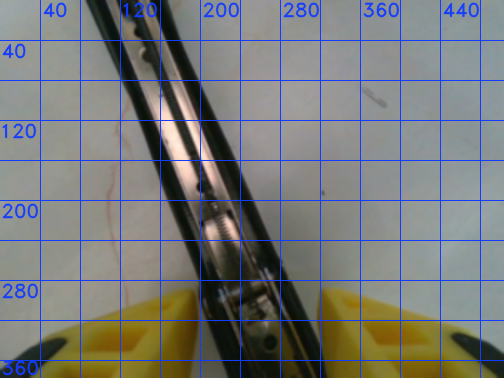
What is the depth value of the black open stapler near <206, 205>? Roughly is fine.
Somewhere near 89 millimetres.
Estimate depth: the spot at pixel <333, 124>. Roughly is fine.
126 millimetres, roughly.
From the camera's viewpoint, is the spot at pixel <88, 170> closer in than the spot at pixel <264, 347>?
Nope.
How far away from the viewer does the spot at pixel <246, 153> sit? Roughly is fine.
The spot at pixel <246, 153> sits about 121 millimetres away.
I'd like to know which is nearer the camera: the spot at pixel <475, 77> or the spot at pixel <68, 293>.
The spot at pixel <68, 293>, it seems.
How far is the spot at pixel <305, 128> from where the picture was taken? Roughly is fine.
I'd estimate 125 millimetres.
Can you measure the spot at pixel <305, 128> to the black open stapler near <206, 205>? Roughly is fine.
Around 58 millimetres.
